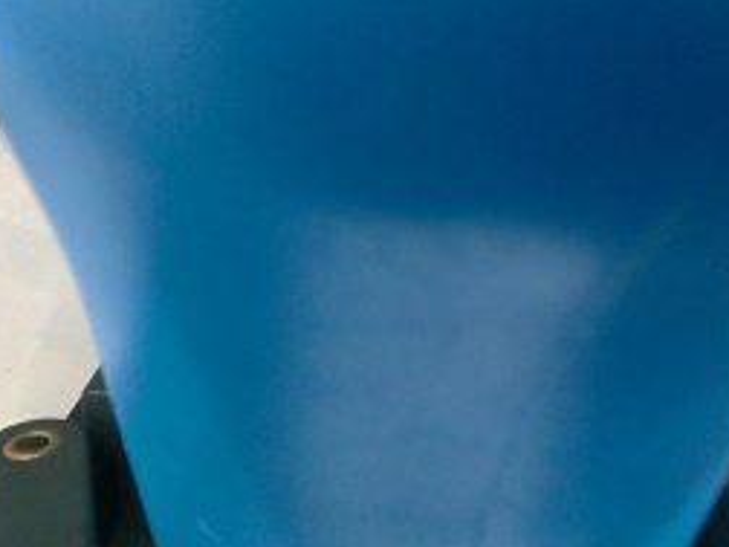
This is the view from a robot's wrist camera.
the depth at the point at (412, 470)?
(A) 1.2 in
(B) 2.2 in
B
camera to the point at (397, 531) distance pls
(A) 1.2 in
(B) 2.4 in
B
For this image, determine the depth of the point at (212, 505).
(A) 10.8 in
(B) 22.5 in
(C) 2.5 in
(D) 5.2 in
C
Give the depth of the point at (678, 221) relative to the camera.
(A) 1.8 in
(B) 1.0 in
A
